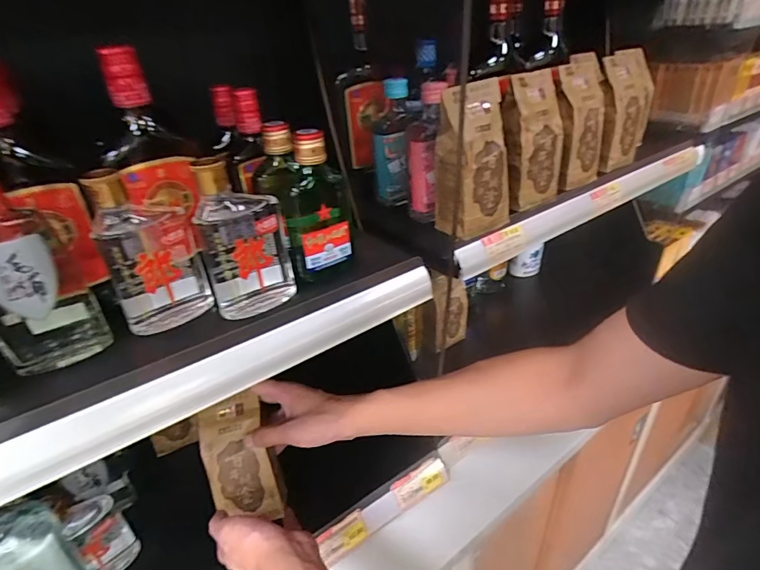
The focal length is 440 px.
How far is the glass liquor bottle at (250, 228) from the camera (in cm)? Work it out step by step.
Endpoints: (216, 155), (263, 313)
Actual size ~ 13.6 cm
Apparent size = sqrt((263 - 216)**2 + (313 - 155)**2) = 165 px
Distance = focal length * actual size / apparent size = 440 * 13.6 / 165 = 36.3 cm
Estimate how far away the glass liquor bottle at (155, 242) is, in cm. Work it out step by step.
Endpoints: (109, 168), (173, 328)
Actual size ~ 13.9 cm
Apparent size = sqrt((173 - 109)**2 + (328 - 168)**2) = 172 px
Distance = focal length * actual size / apparent size = 440 * 13.9 / 172 = 35.6 cm
